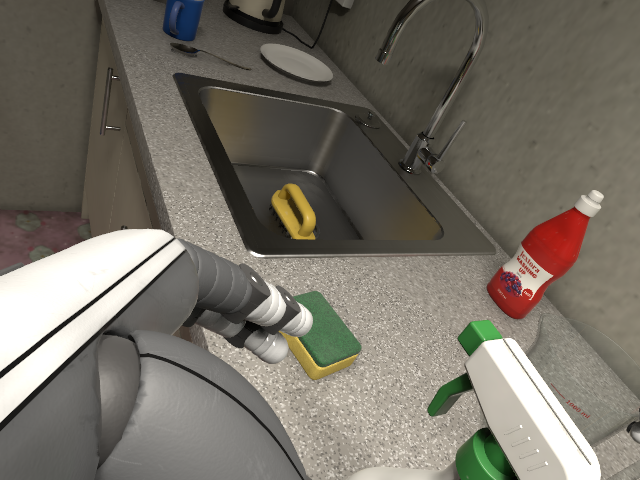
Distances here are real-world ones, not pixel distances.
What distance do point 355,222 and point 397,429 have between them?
0.643 metres

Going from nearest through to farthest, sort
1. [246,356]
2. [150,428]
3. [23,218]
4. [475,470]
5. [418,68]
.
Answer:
[150,428] → [475,470] → [246,356] → [418,68] → [23,218]

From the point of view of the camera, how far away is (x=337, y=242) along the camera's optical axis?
0.744 metres

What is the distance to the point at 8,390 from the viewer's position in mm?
60

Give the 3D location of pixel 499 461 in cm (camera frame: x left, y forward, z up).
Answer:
(-8.9, 24.3, -11.0)

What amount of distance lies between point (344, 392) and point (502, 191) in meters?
0.580

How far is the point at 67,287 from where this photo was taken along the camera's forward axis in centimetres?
8.3

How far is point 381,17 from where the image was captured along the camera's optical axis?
1.255 m

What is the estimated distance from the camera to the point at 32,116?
5.156 ft

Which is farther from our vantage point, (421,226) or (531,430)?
(421,226)

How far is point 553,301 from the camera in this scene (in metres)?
0.850

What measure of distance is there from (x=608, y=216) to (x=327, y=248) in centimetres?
45.1

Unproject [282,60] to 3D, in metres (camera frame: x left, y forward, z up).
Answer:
(0.097, 1.268, 0.466)

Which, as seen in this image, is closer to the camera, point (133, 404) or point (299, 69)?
point (133, 404)

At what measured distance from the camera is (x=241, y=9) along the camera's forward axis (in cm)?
137.0

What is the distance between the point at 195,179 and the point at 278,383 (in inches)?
14.13

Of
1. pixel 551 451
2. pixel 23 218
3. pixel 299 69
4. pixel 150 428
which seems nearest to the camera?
pixel 150 428

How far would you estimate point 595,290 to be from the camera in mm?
788

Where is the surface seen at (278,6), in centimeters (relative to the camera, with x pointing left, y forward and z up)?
(11.2, 131.7, 63.0)

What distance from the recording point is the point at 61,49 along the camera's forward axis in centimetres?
147.2

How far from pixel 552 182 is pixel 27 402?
36.04 inches

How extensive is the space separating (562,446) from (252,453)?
0.188 m

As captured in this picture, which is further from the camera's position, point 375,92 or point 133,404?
point 375,92
